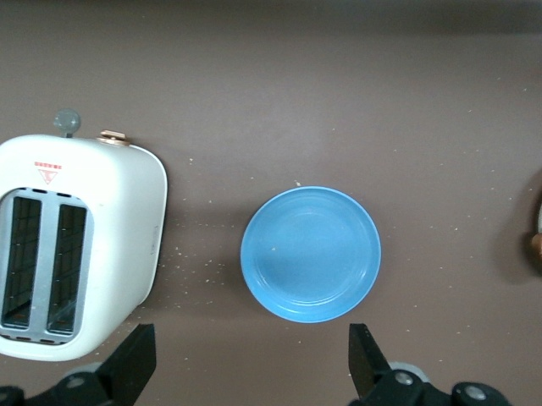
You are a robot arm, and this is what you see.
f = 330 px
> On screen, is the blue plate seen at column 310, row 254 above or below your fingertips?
above
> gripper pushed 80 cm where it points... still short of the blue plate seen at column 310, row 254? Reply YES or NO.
NO
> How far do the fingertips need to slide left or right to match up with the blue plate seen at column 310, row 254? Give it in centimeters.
6.3 right
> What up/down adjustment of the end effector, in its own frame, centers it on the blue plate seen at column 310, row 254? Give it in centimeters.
3.5 down
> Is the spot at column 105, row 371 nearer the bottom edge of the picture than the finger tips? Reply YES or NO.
YES
